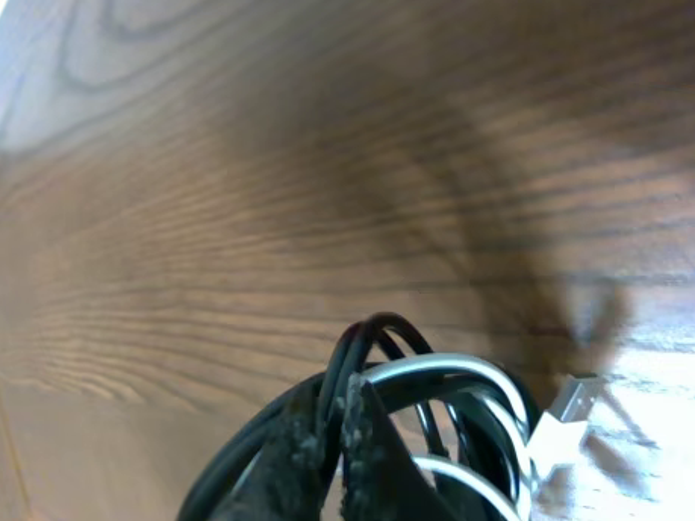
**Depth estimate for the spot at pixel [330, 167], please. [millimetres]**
roughly 202 mm

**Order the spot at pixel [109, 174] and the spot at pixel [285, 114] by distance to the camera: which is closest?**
the spot at pixel [285, 114]

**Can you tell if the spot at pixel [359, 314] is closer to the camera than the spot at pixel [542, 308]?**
no

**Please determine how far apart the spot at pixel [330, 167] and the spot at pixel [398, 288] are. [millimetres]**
roughly 57 mm

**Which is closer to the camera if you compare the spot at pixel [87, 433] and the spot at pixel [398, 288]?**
the spot at pixel [398, 288]

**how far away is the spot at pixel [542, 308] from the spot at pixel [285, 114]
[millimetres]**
roughly 130 mm

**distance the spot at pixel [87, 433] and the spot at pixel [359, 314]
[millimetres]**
roughly 403 mm

